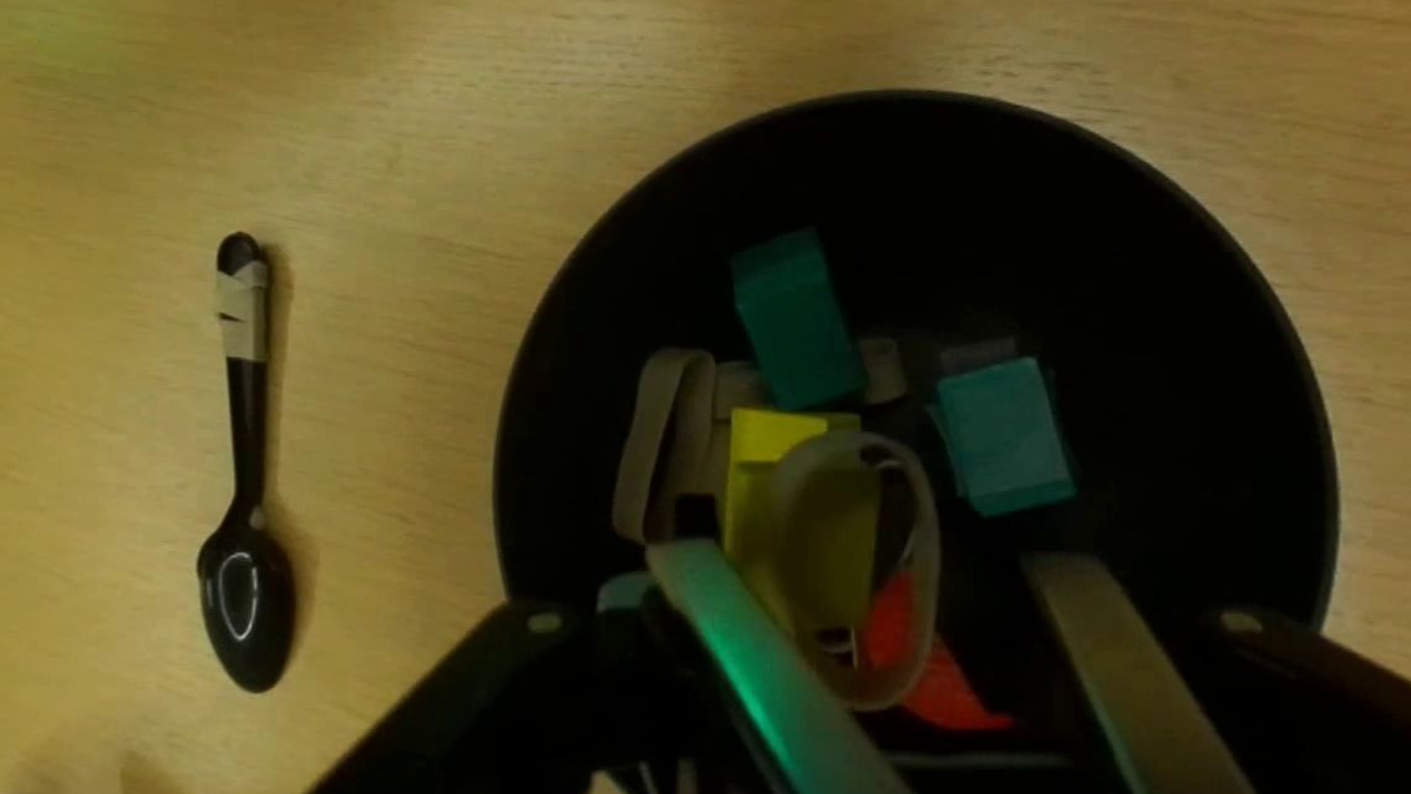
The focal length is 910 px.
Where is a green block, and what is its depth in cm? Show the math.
Pixel: (1000, 429)
Edge pixels: (984, 370), (1022, 509)
Size in pixels = √((1022 − 984)² + (509 − 370)²) = 144 px
Physical size ≈ 3.4 cm
Depth = focal length × physical size ÷ size in pixels = 910 × 3.4 ÷ 144 = 21.5 cm
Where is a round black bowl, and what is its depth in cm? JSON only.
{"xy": [1006, 232], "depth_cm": 22.2}
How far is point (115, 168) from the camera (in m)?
0.348
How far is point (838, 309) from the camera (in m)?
0.220
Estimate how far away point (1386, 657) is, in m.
0.219
